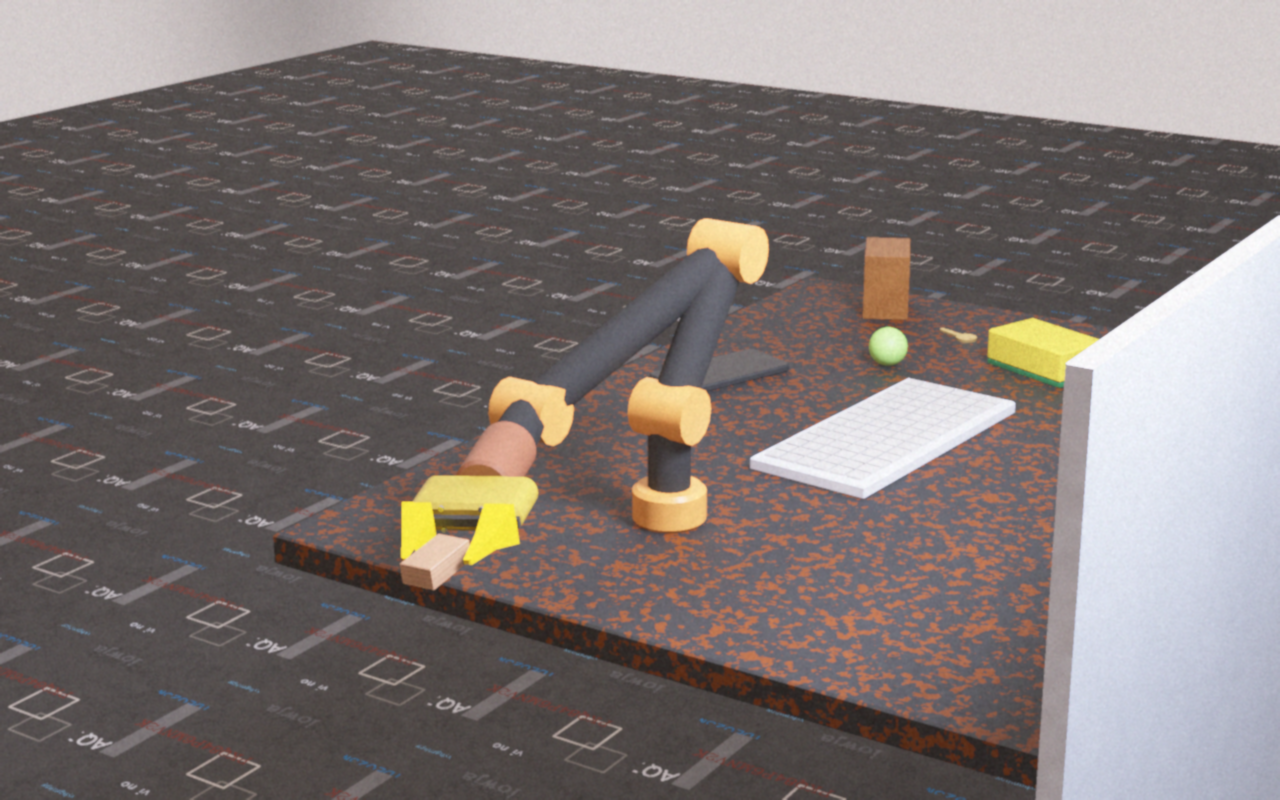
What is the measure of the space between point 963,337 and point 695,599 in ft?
2.581

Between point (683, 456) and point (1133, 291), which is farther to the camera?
point (1133, 291)

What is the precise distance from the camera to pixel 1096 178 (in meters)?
6.058

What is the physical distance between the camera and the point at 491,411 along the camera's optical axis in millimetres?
1838

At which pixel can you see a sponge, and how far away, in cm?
[1036, 349], 226.2 cm

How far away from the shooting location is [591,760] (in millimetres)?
2823

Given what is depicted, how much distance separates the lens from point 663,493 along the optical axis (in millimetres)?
1870

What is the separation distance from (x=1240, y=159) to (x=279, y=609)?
13.111 feet

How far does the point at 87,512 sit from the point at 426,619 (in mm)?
786

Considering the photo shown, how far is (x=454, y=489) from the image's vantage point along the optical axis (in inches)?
66.48

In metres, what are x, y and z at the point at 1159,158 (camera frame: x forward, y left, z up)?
(6.304, -1.592, 0.740)

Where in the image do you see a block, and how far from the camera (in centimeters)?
(434, 562), 158.6 centimeters

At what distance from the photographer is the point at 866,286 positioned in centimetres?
247.8

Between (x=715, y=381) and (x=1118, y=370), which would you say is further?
(x=715, y=381)

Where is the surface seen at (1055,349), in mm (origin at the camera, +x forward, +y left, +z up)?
(2247, -454, 55)

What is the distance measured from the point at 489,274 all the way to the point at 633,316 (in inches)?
129.33

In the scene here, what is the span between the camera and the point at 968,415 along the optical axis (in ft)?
6.944

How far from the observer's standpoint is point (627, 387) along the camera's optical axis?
2.256m
